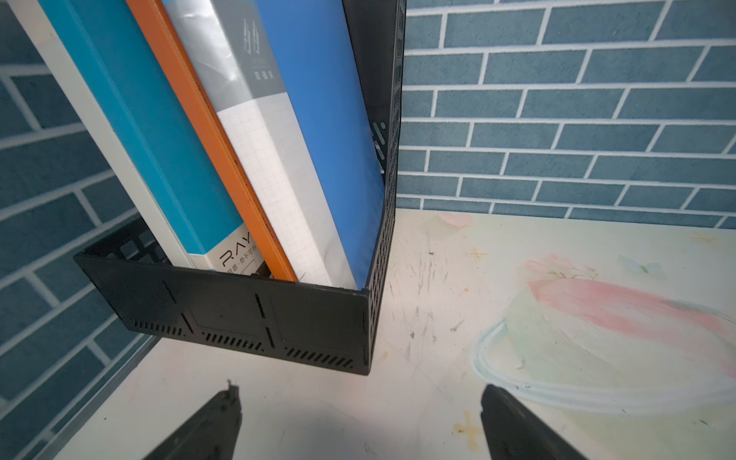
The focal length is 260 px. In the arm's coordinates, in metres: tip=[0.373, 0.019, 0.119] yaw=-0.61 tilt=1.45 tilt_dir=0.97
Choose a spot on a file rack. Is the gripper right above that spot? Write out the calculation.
File rack: pixel (222, 314)
Going straight down, the gripper lands: below the image
Error right in the image ≈ -0.120 m
Error up in the image ≈ 0.102 m
Image right, in the arm's axes = (cos(yaw), sin(yaw)) = (cos(-0.61), sin(-0.61)) = (0.820, -0.573)
Image up, in the arm's axes = (-sin(yaw), cos(yaw)) = (0.573, 0.820)
Move = error right × image right + error up × image up = -0.120 × (0.820, -0.573) + 0.102 × (0.573, 0.820) = (-0.040, 0.152) m
New position = tip + move = (0.373, 0.019) + (-0.040, 0.152) = (0.333, 0.171) m
Distance to move = √((-0.040)² + 0.152²) = 0.157 m
Lined up (within 0.02 m)? 0.157 ≥ 0.02, so no
